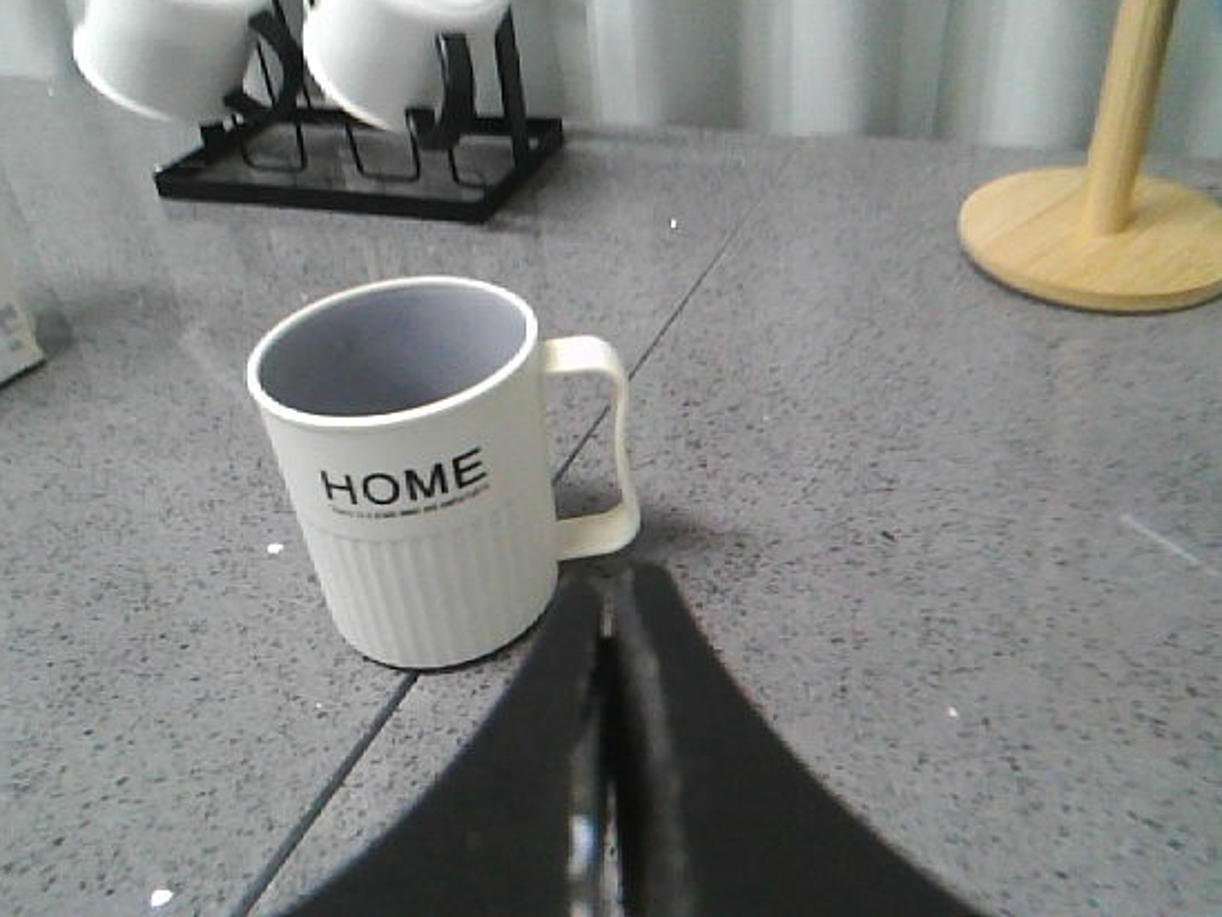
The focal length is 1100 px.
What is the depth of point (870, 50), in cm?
66.1
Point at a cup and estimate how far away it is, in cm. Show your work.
Position in the image: (398, 391)
Opposite edges: (400, 280), (526, 628)
Apparent size = sqrt((526 - 400)**2 + (628 - 280)**2) = 370 px
Real size ~ 11.5 cm
Depth = focal length * real size / apparent size = 1100 * 11.5 / 370 = 34.2 cm
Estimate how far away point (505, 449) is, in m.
0.30
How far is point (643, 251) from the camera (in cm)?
57.1
